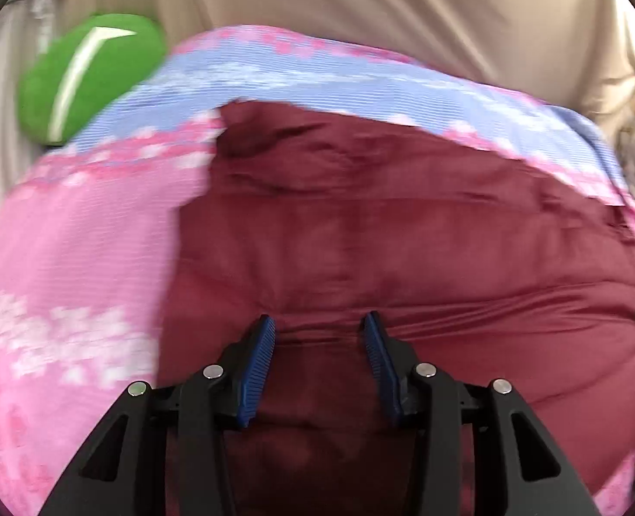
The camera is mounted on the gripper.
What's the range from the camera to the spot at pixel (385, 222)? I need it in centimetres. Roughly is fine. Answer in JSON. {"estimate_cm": 15}
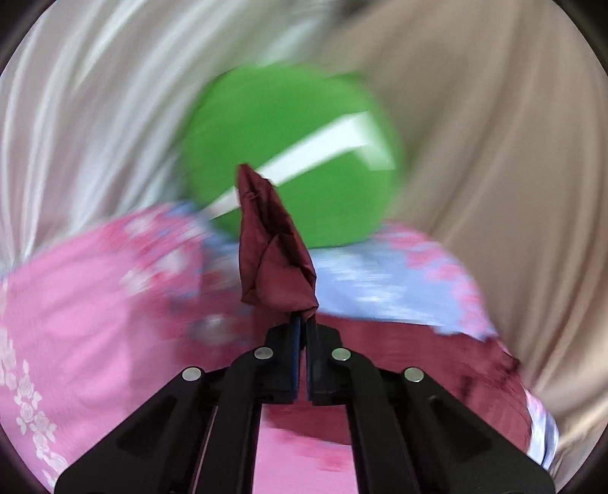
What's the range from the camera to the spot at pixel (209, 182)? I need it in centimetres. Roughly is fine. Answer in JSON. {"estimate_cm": 27}
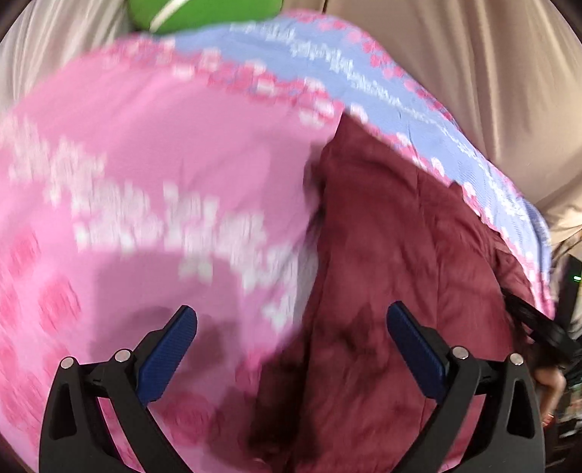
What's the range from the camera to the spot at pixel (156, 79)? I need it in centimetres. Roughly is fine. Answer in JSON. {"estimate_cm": 22}
